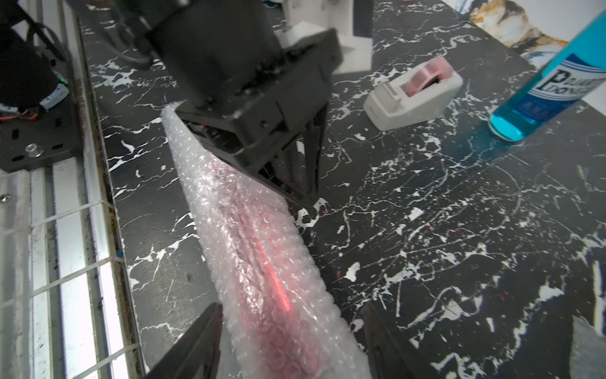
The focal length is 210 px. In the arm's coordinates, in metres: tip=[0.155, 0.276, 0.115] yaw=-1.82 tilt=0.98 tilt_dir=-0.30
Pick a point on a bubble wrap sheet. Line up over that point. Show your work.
Bubble wrap sheet: at (293, 338)
Going straight down, the gripper lands at: (288, 315)
Gap right in the picture ≈ 0.004 m
Gap up in the picture ≈ -0.012 m
Picture right, in the arm's axes = (cos(yaw), sin(yaw)) = (cos(-1.82), sin(-1.82)) = (-0.247, -0.969)
Picture up, in the arm's axes = (-sin(yaw), cos(yaw)) = (0.969, -0.247)
Move = gap right · picture right + gap up · picture up = 0.004 · (-0.247, -0.969) + (-0.012) · (0.969, -0.247) = (-0.013, -0.001) m
New position = tip + move = (0.155, 0.276) + (-0.013, -0.001) = (0.142, 0.275) m
Distance to move = √((-0.013)² + (-0.001)²) = 0.013 m
Lined up to begin with (within 0.02 m)? 0.013 < 0.02, so yes
